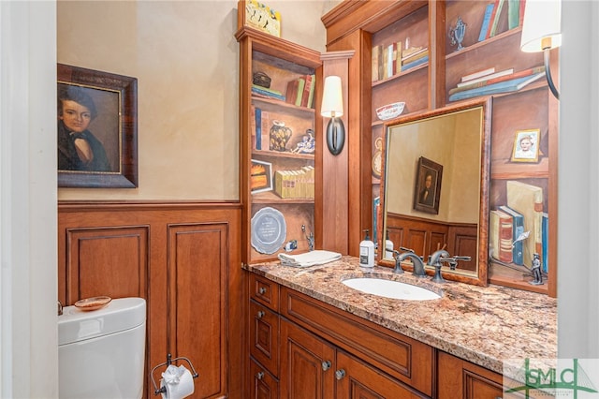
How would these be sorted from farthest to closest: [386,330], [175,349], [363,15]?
[363,15] > [175,349] > [386,330]

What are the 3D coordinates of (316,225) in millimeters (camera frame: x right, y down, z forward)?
(122, 182, 2182)

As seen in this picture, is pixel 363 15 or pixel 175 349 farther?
pixel 363 15

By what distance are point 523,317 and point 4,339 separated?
133cm

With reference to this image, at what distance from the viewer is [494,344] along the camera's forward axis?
2.76 feet

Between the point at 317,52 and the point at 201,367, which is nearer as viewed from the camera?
the point at 201,367

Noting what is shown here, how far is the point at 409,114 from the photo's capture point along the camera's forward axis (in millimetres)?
1752

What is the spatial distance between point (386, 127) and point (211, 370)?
175 centimetres

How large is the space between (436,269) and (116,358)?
1456mm

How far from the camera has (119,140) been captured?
1511 millimetres

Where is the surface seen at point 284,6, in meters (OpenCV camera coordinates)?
(-0.10, -1.30, 2.08)

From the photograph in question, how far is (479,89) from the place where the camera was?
4.83 ft

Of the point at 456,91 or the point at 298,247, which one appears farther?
the point at 298,247

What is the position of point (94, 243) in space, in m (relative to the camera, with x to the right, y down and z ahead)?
(-0.97, 0.21, 1.46)

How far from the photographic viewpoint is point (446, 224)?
5.02 ft

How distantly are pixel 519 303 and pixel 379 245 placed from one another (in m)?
0.77

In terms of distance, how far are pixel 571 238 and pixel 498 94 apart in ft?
4.47

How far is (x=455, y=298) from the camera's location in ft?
4.02

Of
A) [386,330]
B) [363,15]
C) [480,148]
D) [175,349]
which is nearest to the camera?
[386,330]

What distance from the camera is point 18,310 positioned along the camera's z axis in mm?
509

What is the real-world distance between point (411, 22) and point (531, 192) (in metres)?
1.16

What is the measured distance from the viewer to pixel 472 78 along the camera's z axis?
4.93ft

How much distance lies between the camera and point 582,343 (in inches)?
11.7
